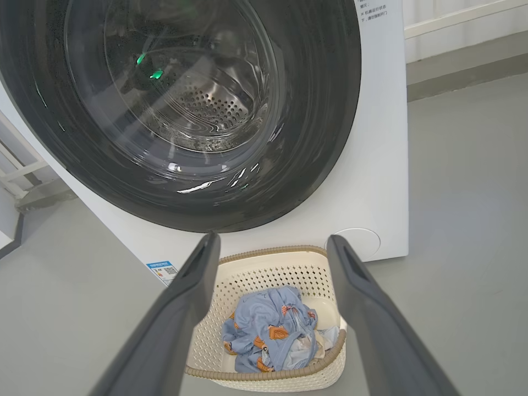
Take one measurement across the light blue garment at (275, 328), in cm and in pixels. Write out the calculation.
Physical span ≈ 16.5 cm
Opposite edges: (228, 342), (316, 317)
Apparent span = √((316 - 228)² + (342 - 317)²) = 91 px
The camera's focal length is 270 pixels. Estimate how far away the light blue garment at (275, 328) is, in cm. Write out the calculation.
Depth = focal length · physical span / apparent span = 270 · 16.5 / 91 = 49.0 cm
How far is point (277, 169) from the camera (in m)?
0.390
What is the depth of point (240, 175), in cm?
42.0
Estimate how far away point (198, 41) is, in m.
0.372
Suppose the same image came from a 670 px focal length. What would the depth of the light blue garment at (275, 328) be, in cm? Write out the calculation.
Depth = focal length · physical span / apparent span = 670 · 16.5 / 91 = 121.5 cm
